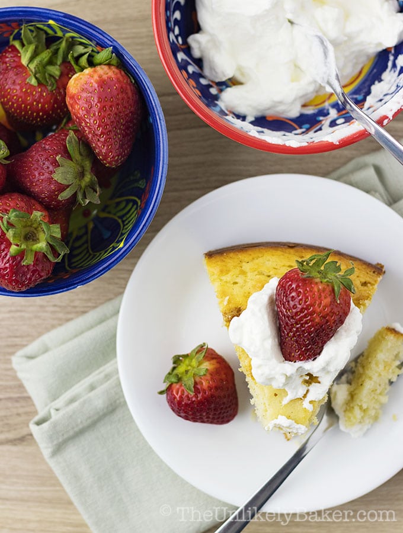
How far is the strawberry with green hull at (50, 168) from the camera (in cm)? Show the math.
Opposite edges: (10, 168), (95, 168)
Real span ≈ 4.0 cm
Span in pixels = 95 - 10 = 85 px
Focal length ≈ 980 px
Distance = focal length * real span / span in pixels = 980 * 4.0 / 85 = 46.1 cm
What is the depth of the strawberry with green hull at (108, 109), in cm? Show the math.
Opposite edges: (105, 65), (105, 166)
Real span ≈ 4.7 cm
Span in pixels = 166 - 65 = 101 px
Distance = focal length * real span / span in pixels = 980 * 4.7 / 101 = 45.6 cm
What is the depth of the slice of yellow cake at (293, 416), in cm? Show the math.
Opposite edges: (290, 244), (290, 439)
Real span ≈ 10.1 cm
Span in pixels = 439 - 244 = 195 px
Distance = focal length * real span / span in pixels = 980 * 10.1 / 195 = 50.8 cm
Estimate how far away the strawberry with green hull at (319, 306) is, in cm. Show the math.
Opposite edges: (313, 255), (313, 360)
Real span ≈ 4.9 cm
Span in pixels = 360 - 255 = 105 px
Distance = focal length * real span / span in pixels = 980 * 4.9 / 105 = 45.7 cm
